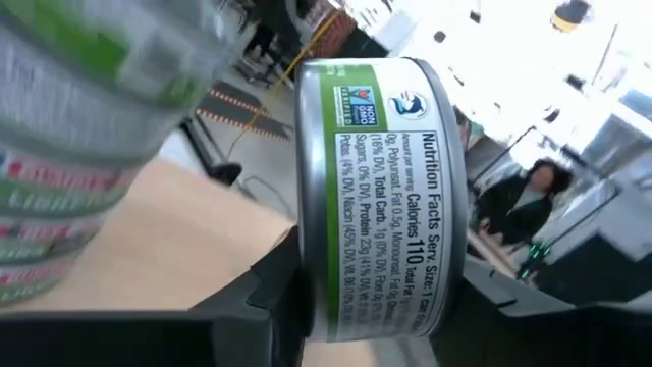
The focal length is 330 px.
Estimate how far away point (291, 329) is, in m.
0.076
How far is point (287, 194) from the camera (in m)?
2.937
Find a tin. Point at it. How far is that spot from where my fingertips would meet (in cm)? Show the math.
Where the fingertips would meet: pixel (362, 241), depth ≈ 10.9 cm
Tin: pixel (381, 154), depth ≈ 7.1 cm
Ahead = object depth − fingertip depth = 7.1 − 10.9 = -3.8 cm
Right of the fingertips ≈ 0.0 cm
Down from the fingertips ≈ -2.5 cm
Total distance = √(ahead² + right² + down²) = √((-3.8)² + 0.0² + (-2.5)²) = 4.5 cm
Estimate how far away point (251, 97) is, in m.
4.193
